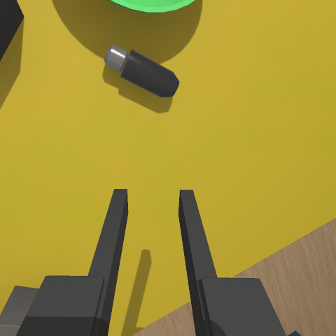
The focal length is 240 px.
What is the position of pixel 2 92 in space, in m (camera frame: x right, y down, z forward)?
(-0.107, -0.049, 0.148)

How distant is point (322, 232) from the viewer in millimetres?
1488

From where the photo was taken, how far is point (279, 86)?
0.220 m

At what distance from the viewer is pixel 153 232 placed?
191mm

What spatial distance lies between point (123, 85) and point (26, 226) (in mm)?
121

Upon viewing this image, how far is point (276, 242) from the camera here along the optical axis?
233 mm

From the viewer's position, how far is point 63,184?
16.5 cm

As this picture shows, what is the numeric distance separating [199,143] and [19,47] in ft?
0.473

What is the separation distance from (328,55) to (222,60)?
114mm

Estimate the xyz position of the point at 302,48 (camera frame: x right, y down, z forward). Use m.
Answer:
(0.121, -0.108, 0.225)

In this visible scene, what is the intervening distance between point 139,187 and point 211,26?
141mm

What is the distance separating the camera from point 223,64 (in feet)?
0.653

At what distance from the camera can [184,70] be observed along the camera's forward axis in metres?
0.188

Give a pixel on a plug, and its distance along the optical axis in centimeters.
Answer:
[142, 71], 15.8 centimeters

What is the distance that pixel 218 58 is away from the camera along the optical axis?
197mm
